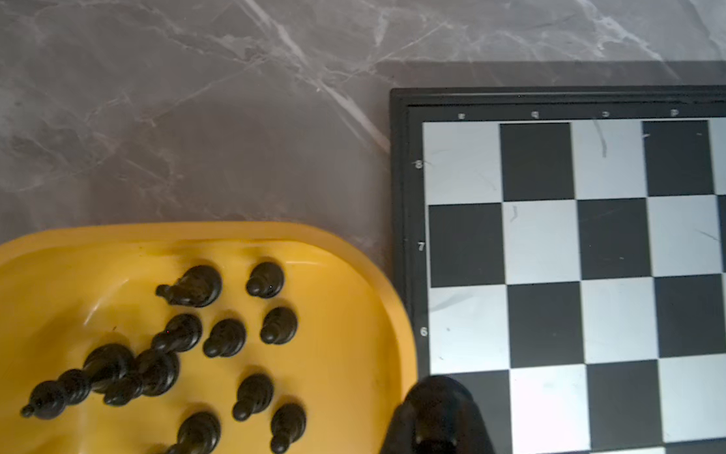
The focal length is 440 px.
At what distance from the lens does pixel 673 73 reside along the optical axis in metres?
0.209

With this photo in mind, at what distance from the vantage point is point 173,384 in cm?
22.9

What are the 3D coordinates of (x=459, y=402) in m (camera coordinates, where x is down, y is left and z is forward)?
(0.034, -0.021, 0.093)

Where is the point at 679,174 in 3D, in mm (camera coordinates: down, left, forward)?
(-24, -154, 190)

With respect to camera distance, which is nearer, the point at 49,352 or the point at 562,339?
the point at 562,339

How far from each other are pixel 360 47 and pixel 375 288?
125 mm

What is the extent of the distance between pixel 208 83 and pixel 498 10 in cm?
15.3

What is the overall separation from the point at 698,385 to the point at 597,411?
51 mm

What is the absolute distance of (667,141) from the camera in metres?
0.190

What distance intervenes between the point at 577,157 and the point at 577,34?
0.230 feet

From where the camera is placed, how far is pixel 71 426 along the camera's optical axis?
230 millimetres

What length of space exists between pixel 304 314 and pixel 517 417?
10.8 centimetres

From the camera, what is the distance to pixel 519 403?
19.9 centimetres

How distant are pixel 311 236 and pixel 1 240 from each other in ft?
0.552

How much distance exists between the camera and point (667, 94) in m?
0.189

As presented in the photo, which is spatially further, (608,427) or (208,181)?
(208,181)

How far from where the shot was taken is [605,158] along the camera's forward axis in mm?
193

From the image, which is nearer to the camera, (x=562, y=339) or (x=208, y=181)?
(x=562, y=339)

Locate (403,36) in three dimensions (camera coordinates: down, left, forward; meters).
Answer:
(-0.094, -0.022, 0.221)

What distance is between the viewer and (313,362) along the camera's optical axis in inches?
8.75

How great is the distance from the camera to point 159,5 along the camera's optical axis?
0.231 m
